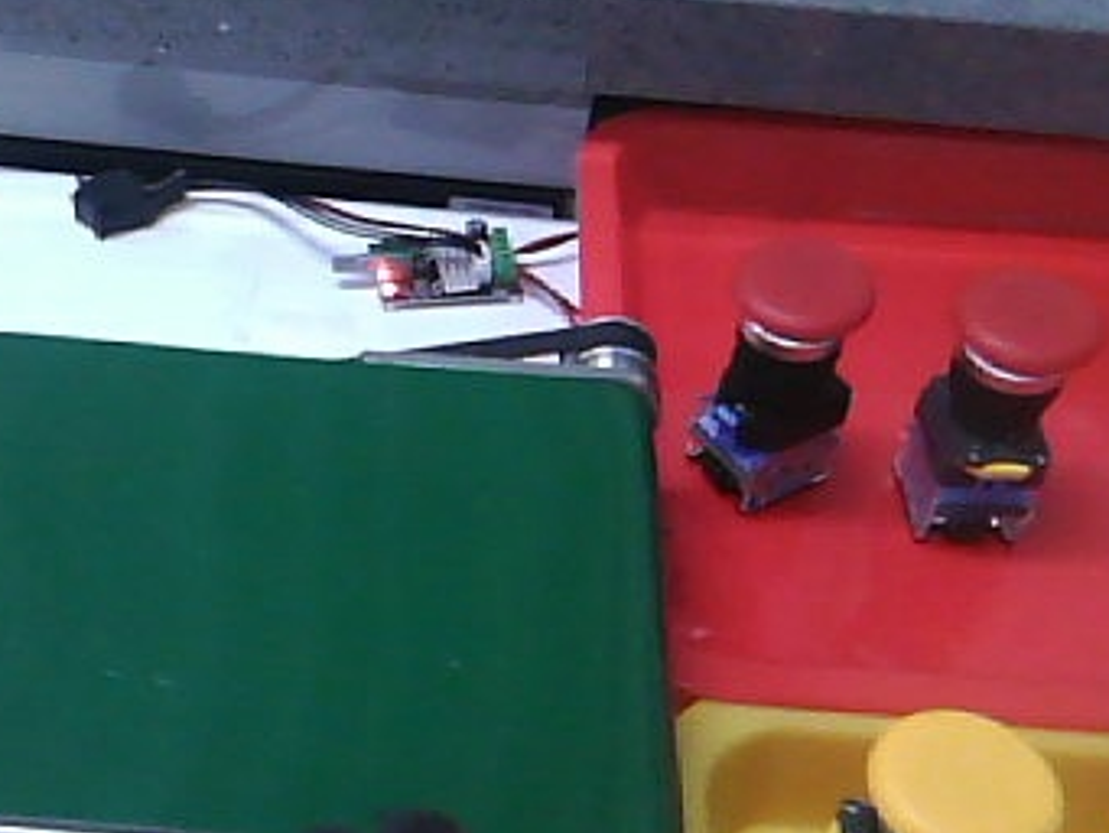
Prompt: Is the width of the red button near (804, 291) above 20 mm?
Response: yes

